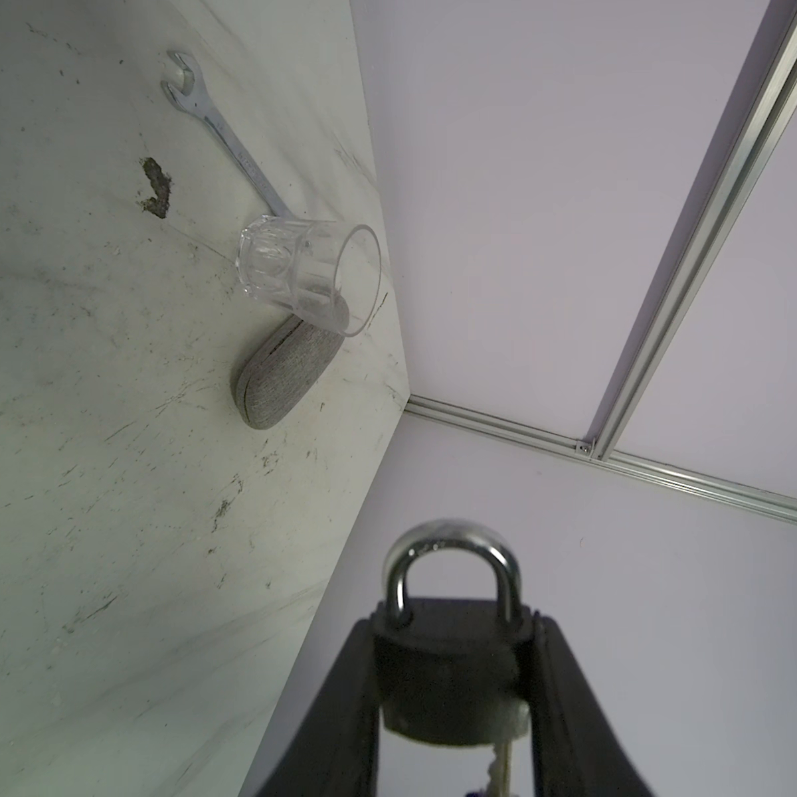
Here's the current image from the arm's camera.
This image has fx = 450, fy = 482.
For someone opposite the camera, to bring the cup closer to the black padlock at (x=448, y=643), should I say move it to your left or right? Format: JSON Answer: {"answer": "left"}
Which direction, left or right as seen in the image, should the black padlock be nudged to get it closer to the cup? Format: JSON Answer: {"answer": "left"}
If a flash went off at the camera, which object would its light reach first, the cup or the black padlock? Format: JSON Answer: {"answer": "the black padlock"}
